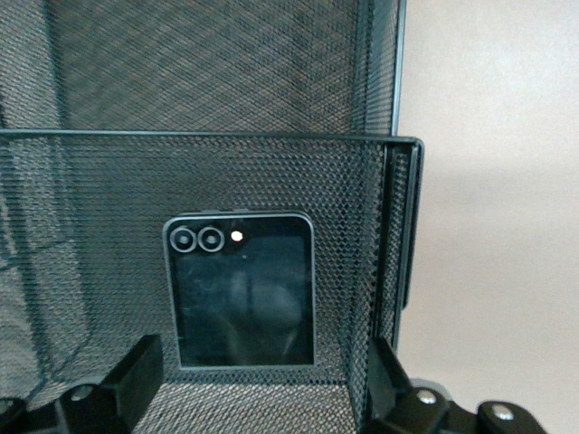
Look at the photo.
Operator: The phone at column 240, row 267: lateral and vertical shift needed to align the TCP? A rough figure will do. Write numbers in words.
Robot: left: one centimetre / up: four centimetres
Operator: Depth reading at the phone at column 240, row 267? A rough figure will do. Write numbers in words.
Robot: seventeen centimetres
